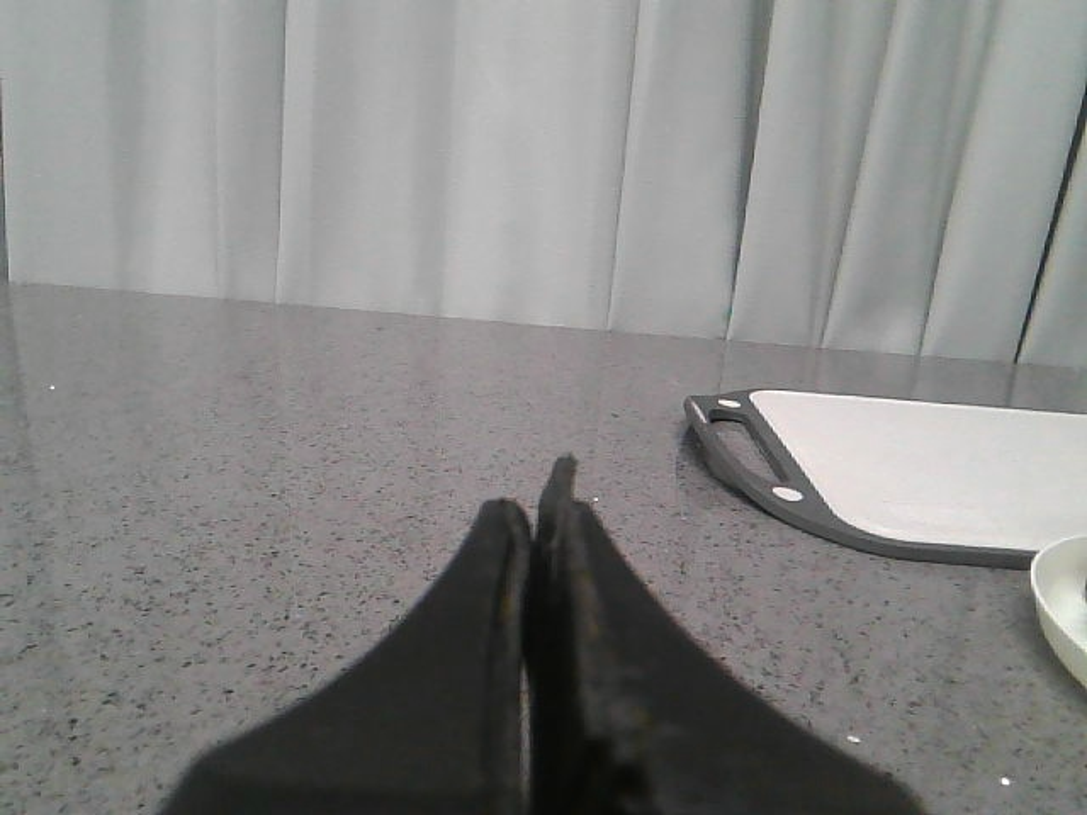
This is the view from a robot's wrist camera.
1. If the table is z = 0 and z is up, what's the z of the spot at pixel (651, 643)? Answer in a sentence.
Relative to the table, the height of the spot at pixel (651, 643) is 5 inches.
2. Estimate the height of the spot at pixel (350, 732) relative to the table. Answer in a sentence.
Relative to the table, the height of the spot at pixel (350, 732) is 5 inches.
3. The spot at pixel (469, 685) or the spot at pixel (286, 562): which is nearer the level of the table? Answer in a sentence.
The one that's lower is the spot at pixel (286, 562).
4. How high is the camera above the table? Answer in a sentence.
The camera is 7 inches above the table.
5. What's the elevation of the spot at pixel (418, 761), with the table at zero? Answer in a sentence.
Relative to the table, the height of the spot at pixel (418, 761) is 5 inches.
